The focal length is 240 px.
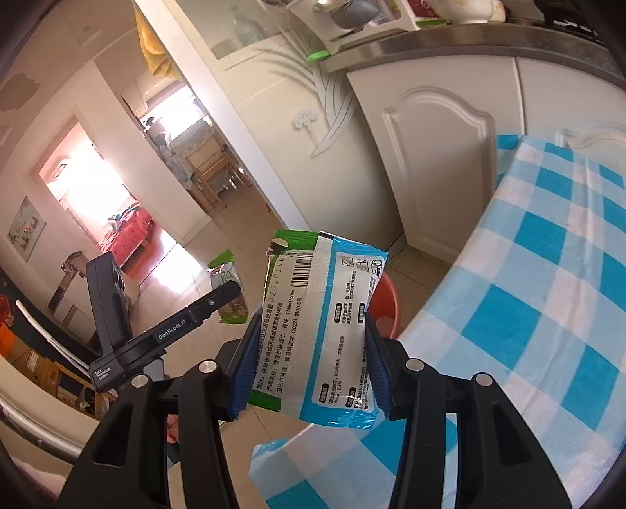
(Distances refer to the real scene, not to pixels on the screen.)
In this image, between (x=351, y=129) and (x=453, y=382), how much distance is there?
70.3cm

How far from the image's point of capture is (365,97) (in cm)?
48.1

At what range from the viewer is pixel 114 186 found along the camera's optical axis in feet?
10.017

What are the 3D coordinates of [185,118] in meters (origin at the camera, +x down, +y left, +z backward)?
(-2.000, 1.828, -2.625)

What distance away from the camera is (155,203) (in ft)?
6.584

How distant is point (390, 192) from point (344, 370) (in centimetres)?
81.7

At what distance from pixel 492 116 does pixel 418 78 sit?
161mm

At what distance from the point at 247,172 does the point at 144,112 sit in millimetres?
4545

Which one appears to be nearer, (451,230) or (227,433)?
(451,230)

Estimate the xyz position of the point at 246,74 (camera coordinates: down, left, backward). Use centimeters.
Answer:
(-42.7, 15.9, -42.2)

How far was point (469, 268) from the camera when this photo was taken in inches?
7.39

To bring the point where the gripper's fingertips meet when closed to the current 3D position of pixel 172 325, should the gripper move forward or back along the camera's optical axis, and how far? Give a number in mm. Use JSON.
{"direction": "forward", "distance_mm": 29}

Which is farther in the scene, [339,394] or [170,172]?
[170,172]

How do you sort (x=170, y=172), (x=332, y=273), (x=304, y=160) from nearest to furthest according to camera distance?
1. (x=332, y=273)
2. (x=304, y=160)
3. (x=170, y=172)

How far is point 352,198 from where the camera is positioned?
736 mm

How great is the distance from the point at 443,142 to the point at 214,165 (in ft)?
7.382

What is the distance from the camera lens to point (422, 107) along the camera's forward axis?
39.1 centimetres

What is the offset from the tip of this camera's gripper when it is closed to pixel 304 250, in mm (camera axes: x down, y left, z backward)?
(-41, 7, -4)

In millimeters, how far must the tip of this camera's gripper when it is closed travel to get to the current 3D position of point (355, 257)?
43

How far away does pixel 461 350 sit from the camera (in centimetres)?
14.9

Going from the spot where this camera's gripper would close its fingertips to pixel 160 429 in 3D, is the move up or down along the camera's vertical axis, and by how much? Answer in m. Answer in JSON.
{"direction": "down", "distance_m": 0.019}

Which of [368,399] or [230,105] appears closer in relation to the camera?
[368,399]

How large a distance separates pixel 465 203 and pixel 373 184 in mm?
335

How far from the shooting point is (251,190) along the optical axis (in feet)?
7.624

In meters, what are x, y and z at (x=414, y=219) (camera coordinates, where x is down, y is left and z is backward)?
(-0.126, -0.317, -0.717)

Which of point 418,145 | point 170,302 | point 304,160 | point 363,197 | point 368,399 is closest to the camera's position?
point 368,399

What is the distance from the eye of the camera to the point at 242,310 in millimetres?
243
